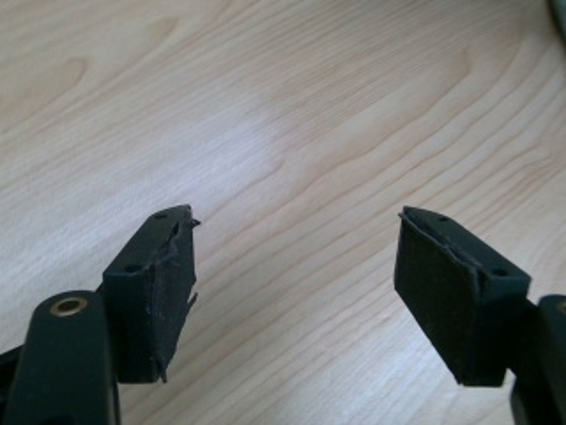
> Tell me: the surface at [487, 119] or the surface at [289, 137], which is nearer the camera?
A) the surface at [487, 119] B) the surface at [289, 137]
B) the surface at [289, 137]
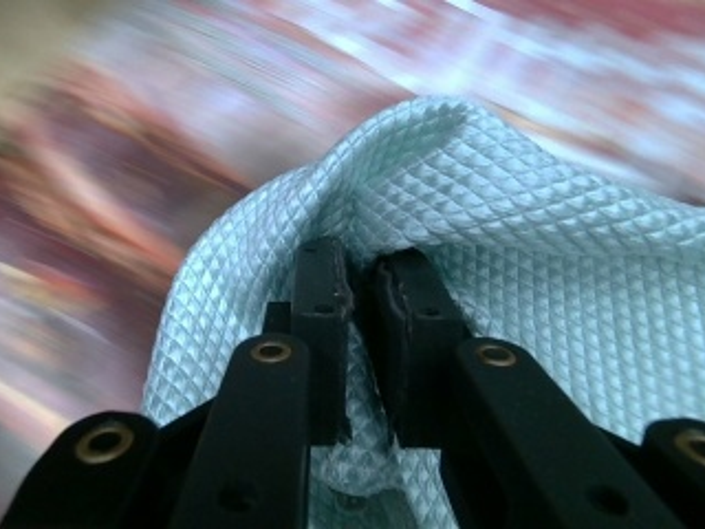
> Tell me: the surface at [283, 411] or the surface at [67, 126], which is nearer the camera?
A) the surface at [67, 126] B) the surface at [283, 411]
B) the surface at [283, 411]
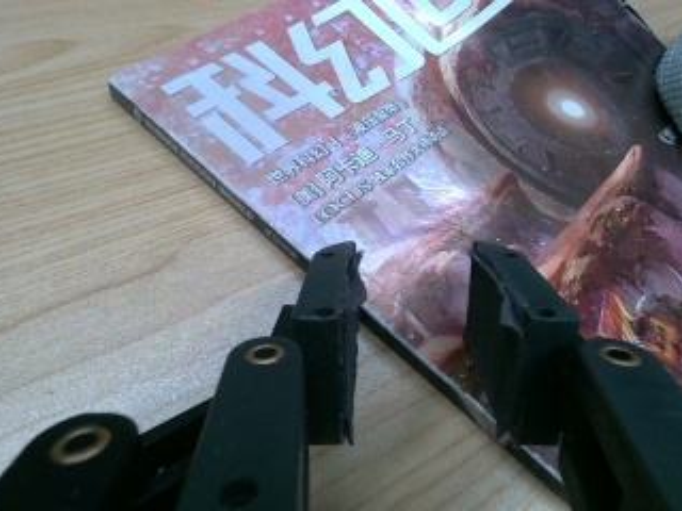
> Tell me: the surface at [525, 358] or the surface at [177, 147], which is nearer the camera?
A) the surface at [525, 358] B) the surface at [177, 147]
A) the surface at [525, 358]
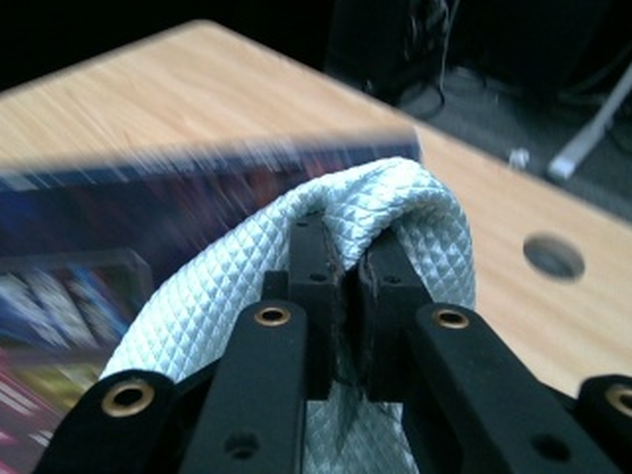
> Tell me: the surface at [571, 334] or the surface at [133, 283], which is nearer the camera?
A) the surface at [571, 334] B) the surface at [133, 283]
B) the surface at [133, 283]
